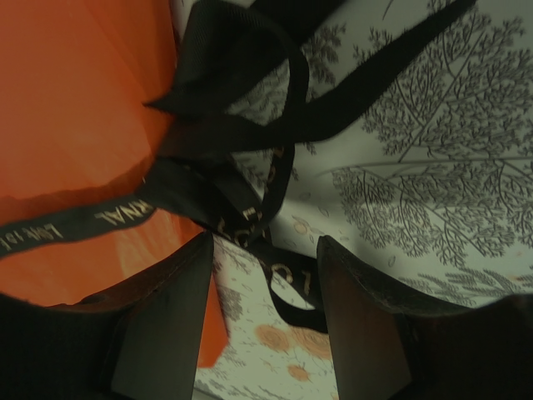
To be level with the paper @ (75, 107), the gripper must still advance 5.0 centimeters.
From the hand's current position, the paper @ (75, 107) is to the left.
